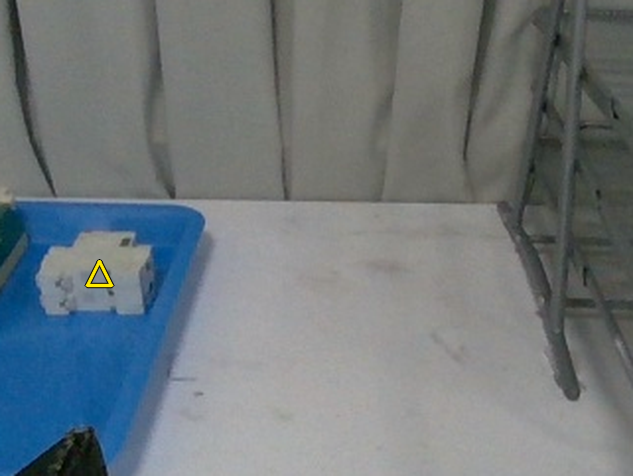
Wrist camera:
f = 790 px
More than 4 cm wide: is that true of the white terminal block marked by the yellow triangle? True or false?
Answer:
true
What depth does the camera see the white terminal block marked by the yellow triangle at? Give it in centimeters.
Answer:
57.7 cm
